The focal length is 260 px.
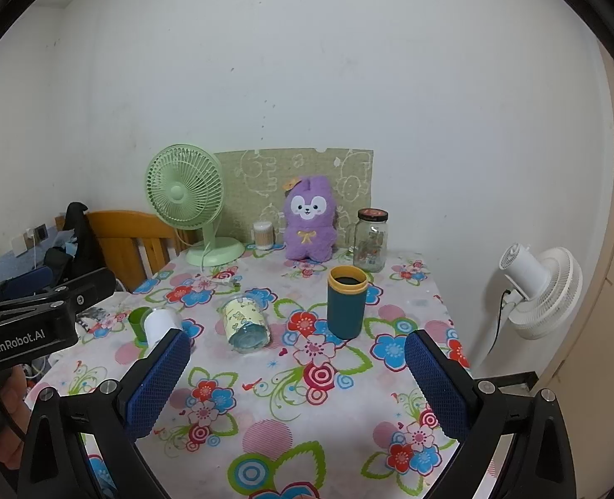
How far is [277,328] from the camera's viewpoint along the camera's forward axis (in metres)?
0.432

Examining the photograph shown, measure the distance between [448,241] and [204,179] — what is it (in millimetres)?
687

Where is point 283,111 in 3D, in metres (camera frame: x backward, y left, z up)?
(-0.628, 0.061, 0.376)

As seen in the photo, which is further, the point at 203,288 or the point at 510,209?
the point at 510,209

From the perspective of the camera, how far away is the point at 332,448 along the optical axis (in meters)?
0.228

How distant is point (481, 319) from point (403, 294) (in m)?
0.533

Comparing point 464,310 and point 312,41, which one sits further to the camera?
point 464,310

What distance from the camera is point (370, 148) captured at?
0.638m

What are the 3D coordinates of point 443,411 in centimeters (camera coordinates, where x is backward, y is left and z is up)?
(-6.9, -4.9, -5.7)

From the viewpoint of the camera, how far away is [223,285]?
561 millimetres

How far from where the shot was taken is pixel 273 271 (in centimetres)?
62.3

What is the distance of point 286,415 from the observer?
273 millimetres

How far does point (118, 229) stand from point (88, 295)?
958 millimetres

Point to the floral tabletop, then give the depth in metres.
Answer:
(283, 428), 0.254 metres

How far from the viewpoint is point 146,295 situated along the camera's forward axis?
51.8 cm

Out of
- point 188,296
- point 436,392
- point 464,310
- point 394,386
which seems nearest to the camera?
point 436,392

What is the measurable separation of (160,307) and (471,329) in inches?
39.41

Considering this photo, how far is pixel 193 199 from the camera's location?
545 mm
